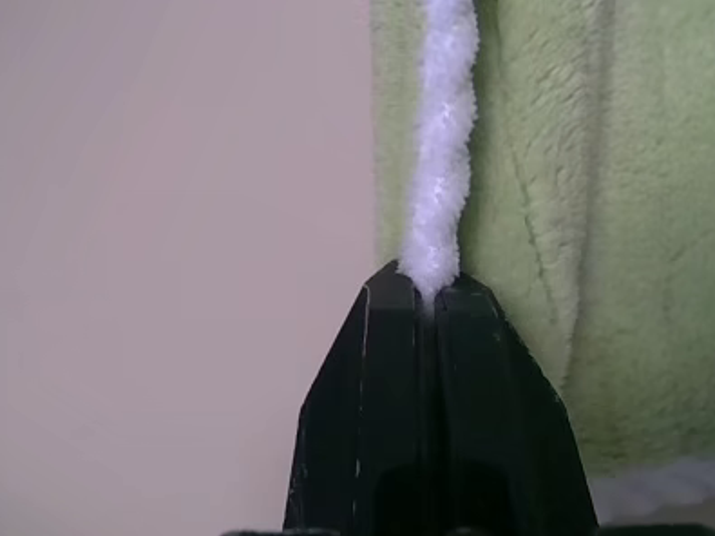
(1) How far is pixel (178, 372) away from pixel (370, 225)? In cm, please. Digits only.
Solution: 5.2
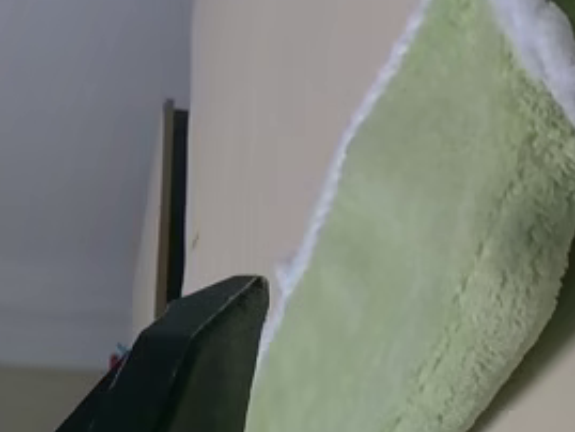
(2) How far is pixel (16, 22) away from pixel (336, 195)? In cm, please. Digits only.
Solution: 161.3
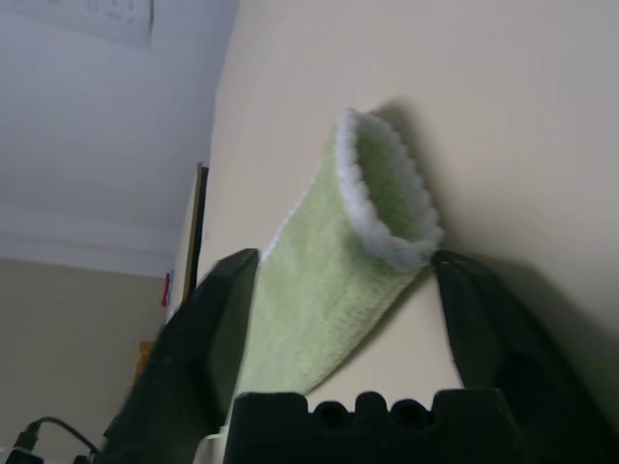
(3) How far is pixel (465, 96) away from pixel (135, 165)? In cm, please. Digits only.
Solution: 194.7
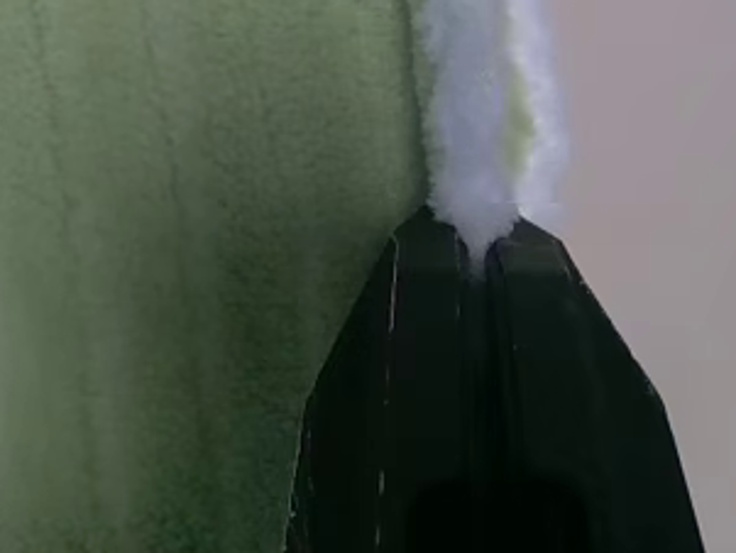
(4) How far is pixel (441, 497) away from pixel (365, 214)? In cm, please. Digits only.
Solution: 6.0
